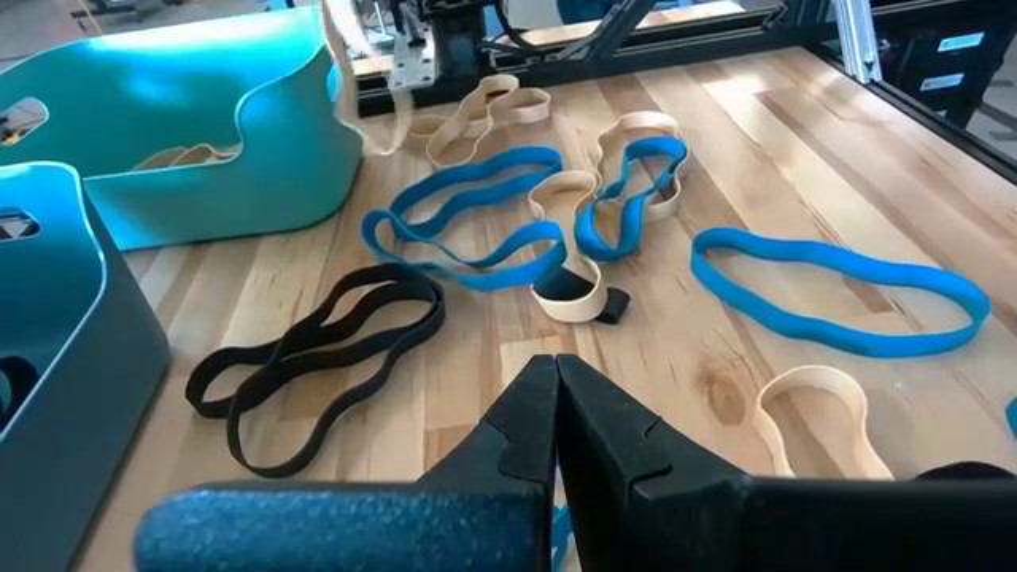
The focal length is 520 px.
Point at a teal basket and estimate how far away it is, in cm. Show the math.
Position in the image: (83, 328)
Edge pixels: (85, 196), (85, 529)
Apparent span = 529 - 196 = 333 px
True span ~ 16.0 cm
Depth = focal length * true span / apparent span = 520 * 16.0 / 333 = 25.0 cm
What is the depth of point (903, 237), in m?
0.32
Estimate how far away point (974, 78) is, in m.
0.58
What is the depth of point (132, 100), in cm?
48.8
